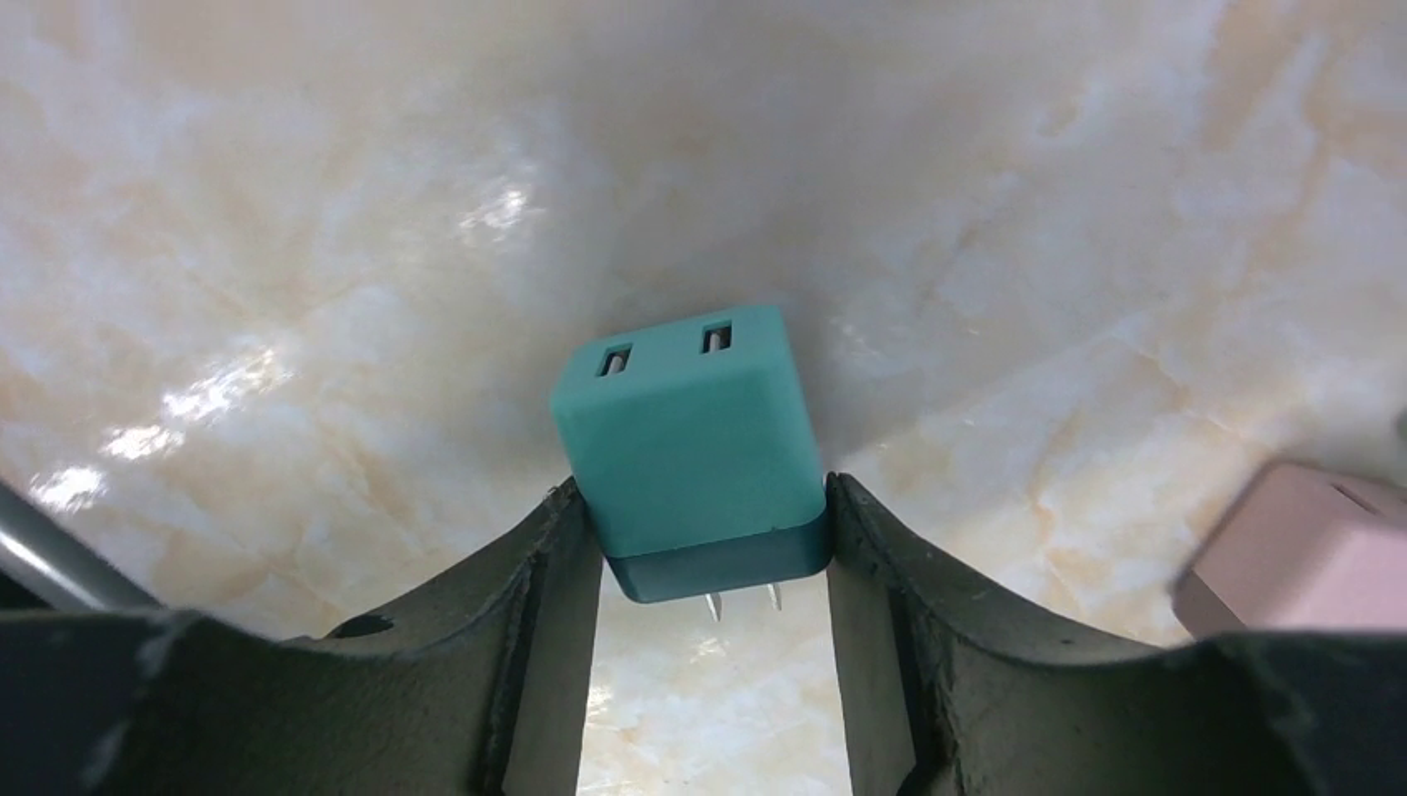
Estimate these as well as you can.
The depth of the teal adapter is 0.11 m.
The width of the teal adapter is 0.04 m.
